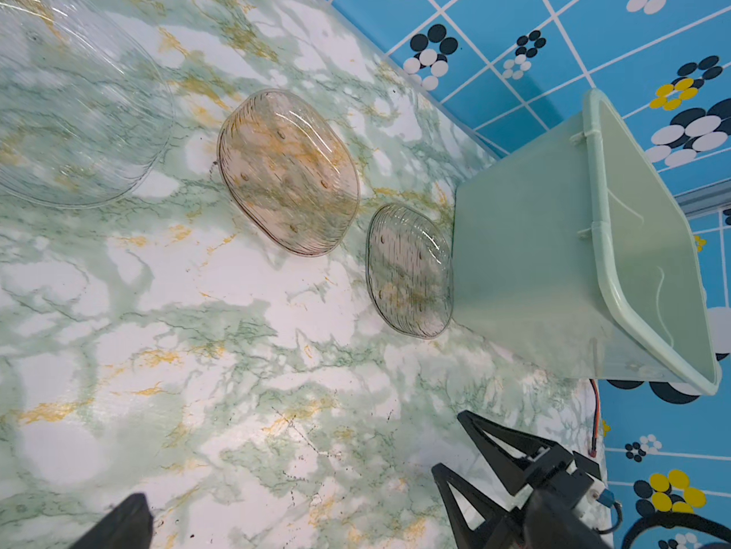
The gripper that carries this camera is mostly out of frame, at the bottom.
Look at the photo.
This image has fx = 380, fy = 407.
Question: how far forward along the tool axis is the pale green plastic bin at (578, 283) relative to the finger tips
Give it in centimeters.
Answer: ~26.9 cm

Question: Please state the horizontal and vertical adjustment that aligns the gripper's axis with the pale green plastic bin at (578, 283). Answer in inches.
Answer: 9.3 in right, then 2.7 in down

